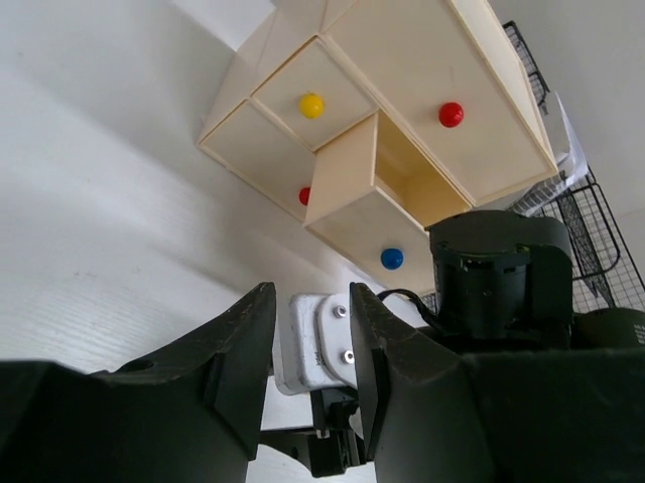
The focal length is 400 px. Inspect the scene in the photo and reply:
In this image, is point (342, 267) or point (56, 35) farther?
point (342, 267)

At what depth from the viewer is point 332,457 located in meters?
0.198

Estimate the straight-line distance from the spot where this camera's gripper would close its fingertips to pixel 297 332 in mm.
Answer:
22

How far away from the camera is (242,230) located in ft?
1.231

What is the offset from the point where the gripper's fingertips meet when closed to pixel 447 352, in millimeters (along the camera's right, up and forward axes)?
(31, -5, -69)

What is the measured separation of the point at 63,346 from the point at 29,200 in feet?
0.317

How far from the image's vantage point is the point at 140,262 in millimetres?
291

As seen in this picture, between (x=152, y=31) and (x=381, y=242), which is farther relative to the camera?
(x=152, y=31)

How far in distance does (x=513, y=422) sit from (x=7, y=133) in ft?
1.073

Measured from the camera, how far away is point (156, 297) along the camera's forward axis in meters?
0.291

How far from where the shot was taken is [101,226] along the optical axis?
278 mm

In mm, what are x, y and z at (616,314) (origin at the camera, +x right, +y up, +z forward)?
(168, -39, 226)

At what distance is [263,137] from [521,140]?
219 mm

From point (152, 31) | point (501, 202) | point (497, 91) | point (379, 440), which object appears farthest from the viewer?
point (501, 202)

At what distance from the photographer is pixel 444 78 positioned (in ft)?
0.944

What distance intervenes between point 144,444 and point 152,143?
1.072 ft

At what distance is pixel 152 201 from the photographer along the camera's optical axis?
0.315m

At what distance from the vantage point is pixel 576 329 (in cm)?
22.8

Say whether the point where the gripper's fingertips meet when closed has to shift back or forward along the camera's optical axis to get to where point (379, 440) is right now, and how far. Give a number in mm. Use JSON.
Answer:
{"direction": "back", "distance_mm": 78}

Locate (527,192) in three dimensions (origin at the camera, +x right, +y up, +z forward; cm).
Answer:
(23.8, 6.4, 46.0)

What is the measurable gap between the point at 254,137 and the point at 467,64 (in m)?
0.183

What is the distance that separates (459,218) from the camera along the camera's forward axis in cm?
22.4

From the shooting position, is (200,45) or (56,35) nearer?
(56,35)

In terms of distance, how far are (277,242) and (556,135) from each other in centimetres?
36.0

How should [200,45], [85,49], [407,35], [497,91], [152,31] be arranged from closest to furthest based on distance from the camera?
[407,35] → [497,91] → [85,49] → [152,31] → [200,45]

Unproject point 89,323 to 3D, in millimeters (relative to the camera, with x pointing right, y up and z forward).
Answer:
(-152, -49, 252)

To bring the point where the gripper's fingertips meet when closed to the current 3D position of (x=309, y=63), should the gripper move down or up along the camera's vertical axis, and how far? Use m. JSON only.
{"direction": "up", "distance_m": 0.151}
